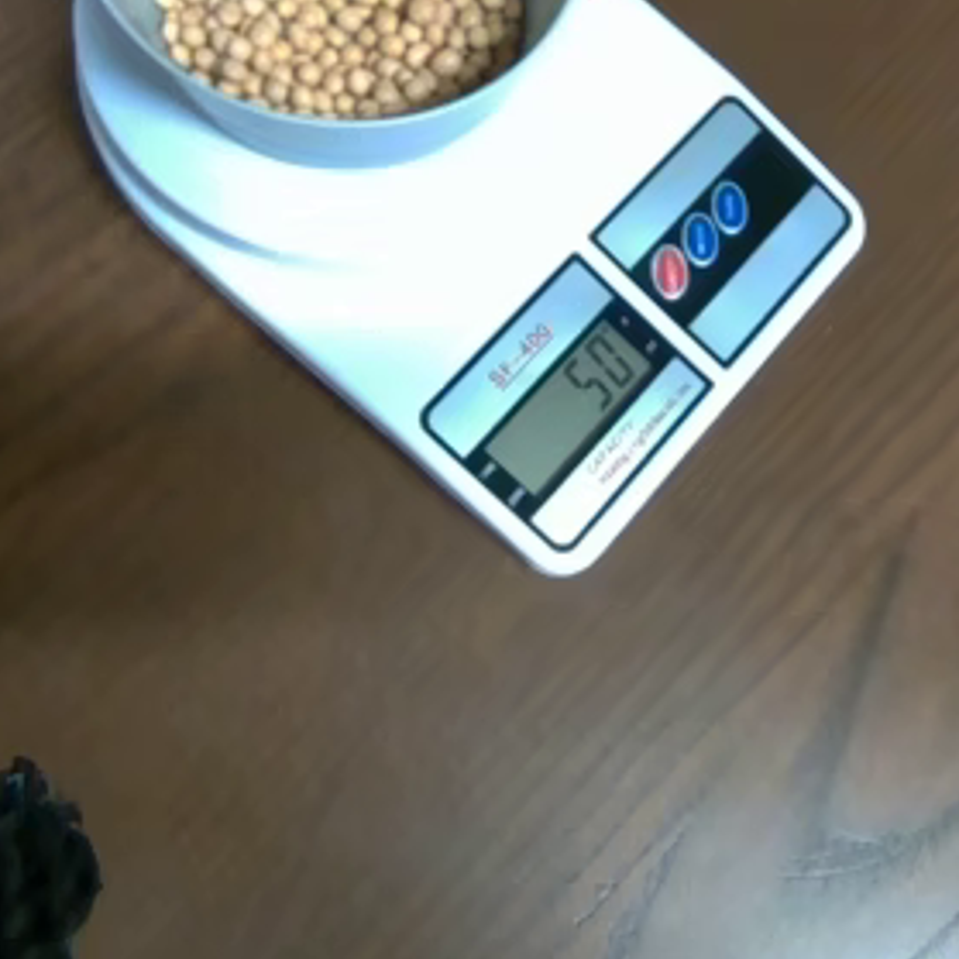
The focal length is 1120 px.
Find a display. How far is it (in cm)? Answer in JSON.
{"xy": [582, 390], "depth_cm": 31.3}
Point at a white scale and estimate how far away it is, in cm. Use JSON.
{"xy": [544, 287], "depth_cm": 31.4}
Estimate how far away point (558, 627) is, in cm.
31.4
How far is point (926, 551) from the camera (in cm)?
34.0
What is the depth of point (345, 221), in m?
0.293
